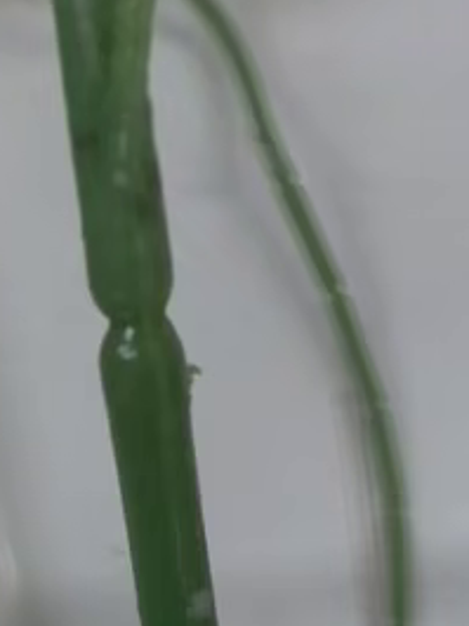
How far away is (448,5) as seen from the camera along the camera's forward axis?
0.22 m

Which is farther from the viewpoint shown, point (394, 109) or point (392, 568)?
point (392, 568)

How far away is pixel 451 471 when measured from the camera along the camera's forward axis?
0.26 m

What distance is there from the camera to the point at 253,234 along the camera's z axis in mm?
239

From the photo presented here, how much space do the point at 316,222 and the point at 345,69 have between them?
0.04 metres

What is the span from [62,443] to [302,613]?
85mm

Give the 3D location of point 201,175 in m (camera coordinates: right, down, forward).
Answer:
(-0.008, -0.035, 0.234)

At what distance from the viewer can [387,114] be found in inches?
8.99

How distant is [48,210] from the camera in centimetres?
23.8

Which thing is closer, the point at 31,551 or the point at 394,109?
the point at 394,109

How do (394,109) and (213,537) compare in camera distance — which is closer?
(394,109)

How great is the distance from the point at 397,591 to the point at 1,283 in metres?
0.14

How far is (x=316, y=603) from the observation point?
0.27 metres

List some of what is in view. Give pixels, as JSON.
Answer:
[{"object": "green rose stem", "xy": [109, 130]}]

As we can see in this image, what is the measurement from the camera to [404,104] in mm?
228

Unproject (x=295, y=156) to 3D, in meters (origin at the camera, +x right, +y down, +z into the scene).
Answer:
(0.015, -0.039, 0.232)

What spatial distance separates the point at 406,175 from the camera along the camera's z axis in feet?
0.76
